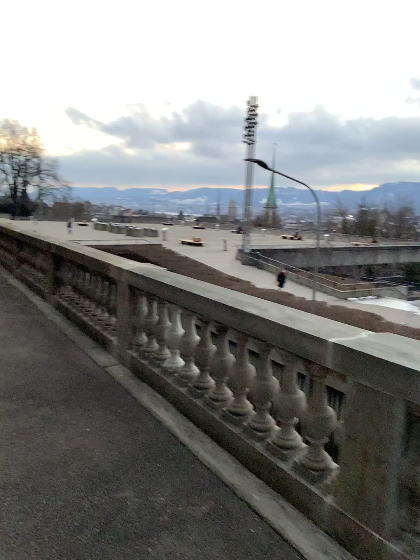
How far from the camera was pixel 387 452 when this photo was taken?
2152 millimetres

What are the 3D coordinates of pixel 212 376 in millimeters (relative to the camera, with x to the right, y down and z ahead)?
(24, 816, 3713)

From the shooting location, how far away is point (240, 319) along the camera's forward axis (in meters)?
3.18

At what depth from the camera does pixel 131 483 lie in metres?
2.85

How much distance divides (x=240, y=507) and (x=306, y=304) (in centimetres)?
129

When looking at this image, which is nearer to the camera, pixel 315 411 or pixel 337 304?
pixel 315 411

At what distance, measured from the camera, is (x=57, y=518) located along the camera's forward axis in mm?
2494

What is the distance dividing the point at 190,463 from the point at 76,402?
1304mm

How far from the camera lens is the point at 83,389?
13.9 feet

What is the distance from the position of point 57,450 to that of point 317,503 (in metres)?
1.74

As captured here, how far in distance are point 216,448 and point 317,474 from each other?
33.8 inches

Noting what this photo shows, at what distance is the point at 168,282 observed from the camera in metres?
4.09

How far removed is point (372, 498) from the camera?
225cm

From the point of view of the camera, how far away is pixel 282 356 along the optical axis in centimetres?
291

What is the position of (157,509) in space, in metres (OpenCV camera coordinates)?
(-0.29, 1.33, 2.62)

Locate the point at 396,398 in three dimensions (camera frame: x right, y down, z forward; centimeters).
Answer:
(84, 56, 210)

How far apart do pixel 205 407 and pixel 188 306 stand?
826 mm

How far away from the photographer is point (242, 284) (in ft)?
11.7

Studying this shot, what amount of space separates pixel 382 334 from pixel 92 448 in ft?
6.83
